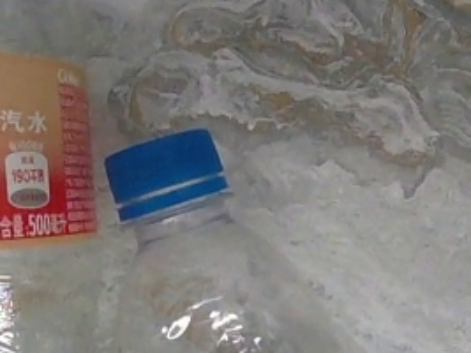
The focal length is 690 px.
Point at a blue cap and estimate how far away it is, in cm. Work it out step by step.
Pixel: (157, 175)
Endpoints: (111, 190), (217, 156)
Size in the image = √((217 - 111)² + (190 - 156)²) = 111 px
Real size ≈ 2.9 cm
Depth = focal length × real size / size in the image = 690 × 2.9 / 111 = 18.0 cm
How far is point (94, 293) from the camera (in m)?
0.19
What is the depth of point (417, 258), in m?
0.23
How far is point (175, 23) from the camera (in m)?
0.21
